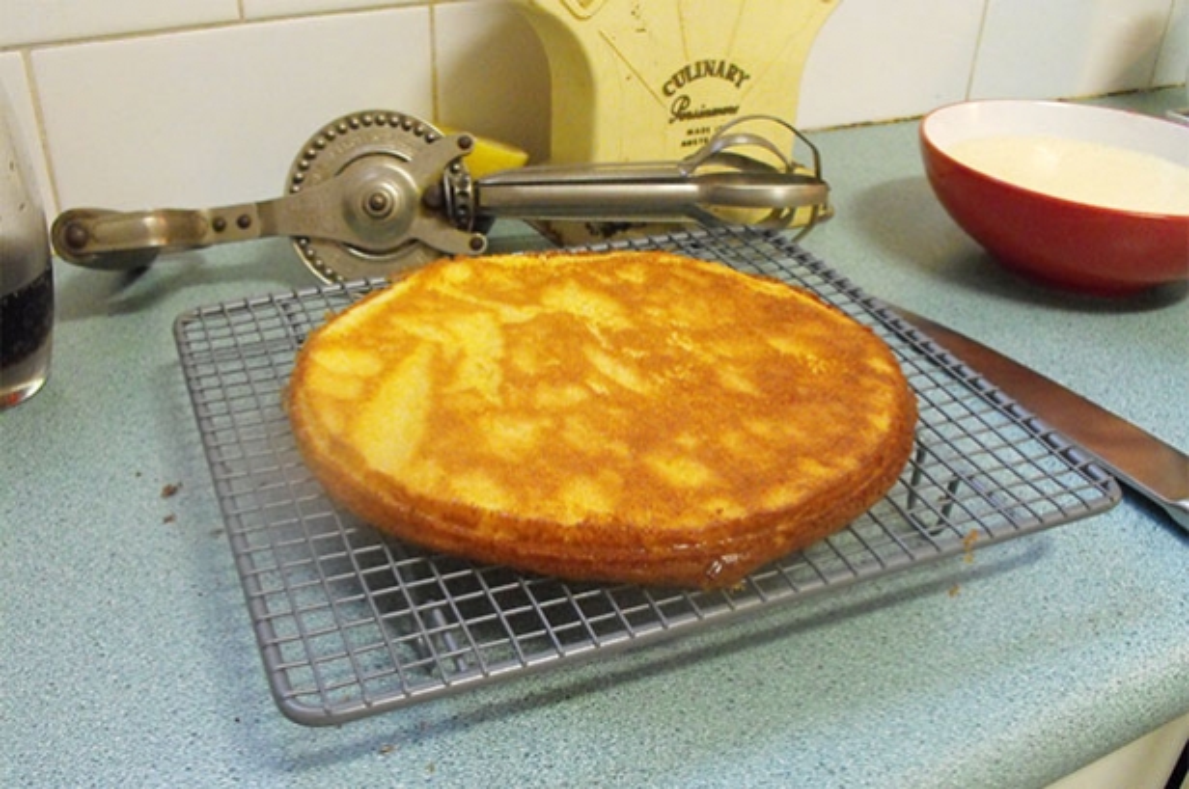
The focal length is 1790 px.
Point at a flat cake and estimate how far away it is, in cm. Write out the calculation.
Location: (599, 413)
Opposite edges: (286, 402), (912, 431)
Size in pixels = √((912 − 286)² + (431 − 402)²) = 627 px
Physical size ≈ 21.3 cm
Distance = focal length × physical size ÷ size in pixels = 1790 × 21.3 ÷ 627 = 60.8 cm
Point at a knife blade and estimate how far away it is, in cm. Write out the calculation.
Location: (1074, 421)
Opposite edges: (884, 301), (1186, 494)
Size in pixels = √((1186 − 884)² + (494 − 301)²) = 358 px
Physical size ≈ 13.4 cm
Distance = focal length × physical size ÷ size in pixels = 1790 × 13.4 ÷ 358 = 67.0 cm
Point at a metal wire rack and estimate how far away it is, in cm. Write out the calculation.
Location: (514, 622)
Opposite edges: (236, 544), (1093, 467)
Size in pixels = √((1093 − 236)² + (544 − 467)²) = 860 px
Physical size ≈ 28.4 cm
Distance = focal length × physical size ÷ size in pixels = 1790 × 28.4 ÷ 860 = 59.1 cm
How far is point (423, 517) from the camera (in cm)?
55.8
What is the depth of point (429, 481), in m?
0.567
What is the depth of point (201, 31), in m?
0.775
